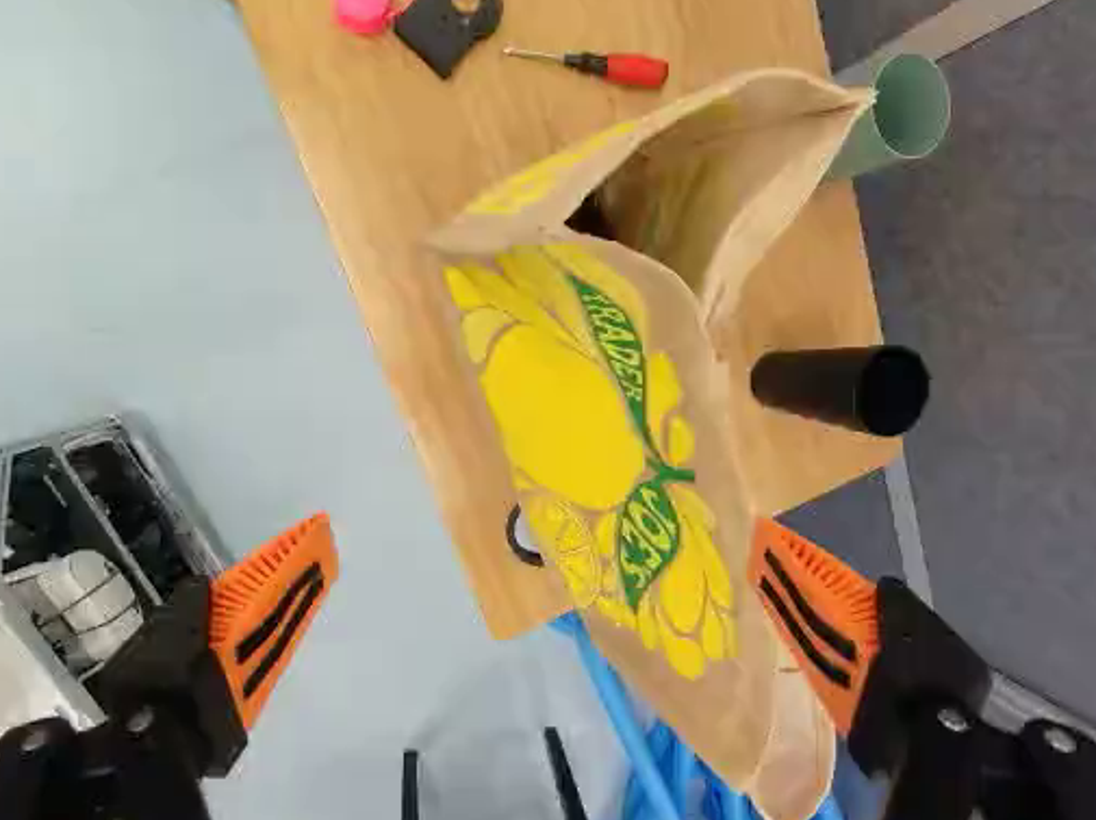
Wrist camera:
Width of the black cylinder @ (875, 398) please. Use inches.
about 3.0 in
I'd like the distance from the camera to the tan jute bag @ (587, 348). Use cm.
about 38.6 cm
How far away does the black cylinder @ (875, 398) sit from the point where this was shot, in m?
about 0.537 m
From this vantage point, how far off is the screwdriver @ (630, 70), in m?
about 0.540 m
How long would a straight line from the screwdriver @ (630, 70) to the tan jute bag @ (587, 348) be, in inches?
about 13.9 in
